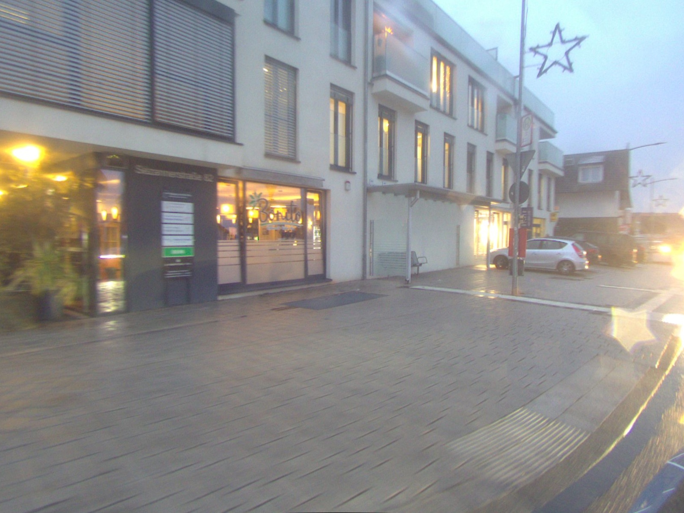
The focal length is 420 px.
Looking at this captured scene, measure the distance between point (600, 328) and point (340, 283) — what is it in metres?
7.18

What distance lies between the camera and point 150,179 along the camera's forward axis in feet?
27.5

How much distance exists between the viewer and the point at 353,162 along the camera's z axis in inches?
529

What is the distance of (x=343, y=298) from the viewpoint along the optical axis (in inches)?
390

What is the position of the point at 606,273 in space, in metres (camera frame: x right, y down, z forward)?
(11.60, 0.71, 18.68)

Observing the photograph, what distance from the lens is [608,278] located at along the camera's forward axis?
16.4 m

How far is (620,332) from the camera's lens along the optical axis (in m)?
6.84

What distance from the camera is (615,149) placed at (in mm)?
43700

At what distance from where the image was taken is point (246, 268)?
10.5m

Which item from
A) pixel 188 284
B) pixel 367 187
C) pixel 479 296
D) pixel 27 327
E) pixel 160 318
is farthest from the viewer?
pixel 367 187

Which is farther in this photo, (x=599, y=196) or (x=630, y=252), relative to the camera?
(x=599, y=196)

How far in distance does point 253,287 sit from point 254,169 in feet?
9.05

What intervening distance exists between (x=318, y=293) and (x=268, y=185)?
3563 millimetres

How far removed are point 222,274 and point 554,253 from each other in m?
14.4

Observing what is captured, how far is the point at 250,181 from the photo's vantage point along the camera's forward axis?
36.2ft

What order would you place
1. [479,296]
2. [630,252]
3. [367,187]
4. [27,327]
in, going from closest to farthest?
[27,327], [479,296], [367,187], [630,252]

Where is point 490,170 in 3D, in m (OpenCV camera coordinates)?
(8.06, -4.50, 23.06)

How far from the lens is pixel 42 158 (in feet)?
28.0

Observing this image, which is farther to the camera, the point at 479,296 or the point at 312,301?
the point at 479,296

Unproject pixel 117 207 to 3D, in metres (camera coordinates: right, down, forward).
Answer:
(-4.31, -0.90, 8.12)

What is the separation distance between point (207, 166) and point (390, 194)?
7429 mm

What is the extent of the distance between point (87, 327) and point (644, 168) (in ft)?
114
